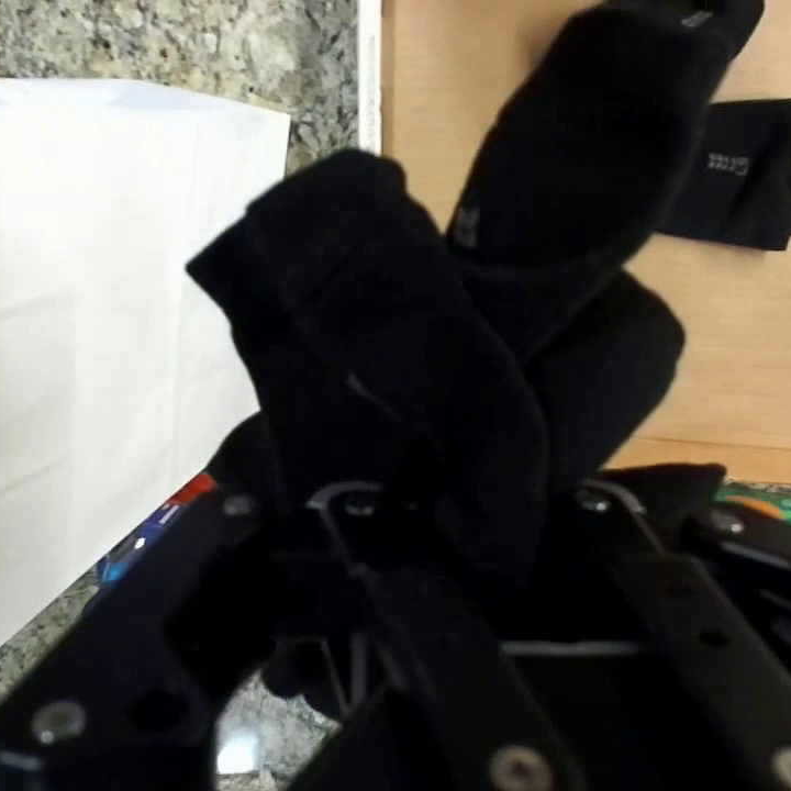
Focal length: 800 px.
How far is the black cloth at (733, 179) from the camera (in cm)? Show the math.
Real span ~ 8.4 cm
Edges: (733, 244), (735, 103)
Apparent span = sqrt((735 - 733)**2 + (244 - 103)**2) = 141 px
Depth = focal length * real span / apparent span = 800 * 8.4 / 141 = 47.7 cm
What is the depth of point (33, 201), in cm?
31.2
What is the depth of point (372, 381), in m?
0.129
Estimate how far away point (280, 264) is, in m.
0.132
